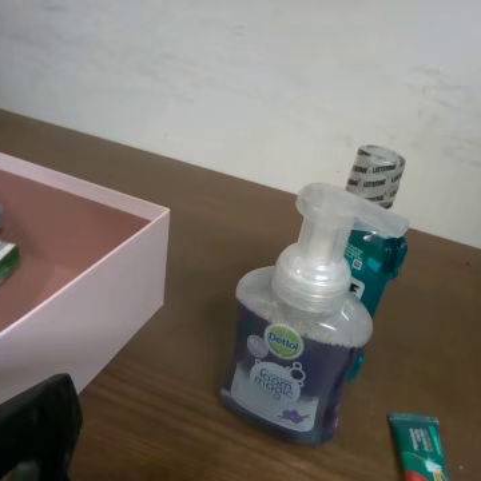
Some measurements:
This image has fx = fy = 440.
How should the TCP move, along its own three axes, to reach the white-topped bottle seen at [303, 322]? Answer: It's 0.9 centimetres right, 6.5 centimetres down and 12.0 centimetres forward in the gripper's frame.
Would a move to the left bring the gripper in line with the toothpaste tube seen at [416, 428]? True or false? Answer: false
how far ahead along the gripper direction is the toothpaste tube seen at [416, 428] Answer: 14.5 centimetres or so.
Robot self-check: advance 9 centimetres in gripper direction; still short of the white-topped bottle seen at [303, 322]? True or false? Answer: true
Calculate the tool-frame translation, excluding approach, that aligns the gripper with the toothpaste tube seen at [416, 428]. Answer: Aligning the claw with the toothpaste tube seen at [416, 428] in the gripper frame takes 8.9 centimetres right and 17.1 centimetres down.
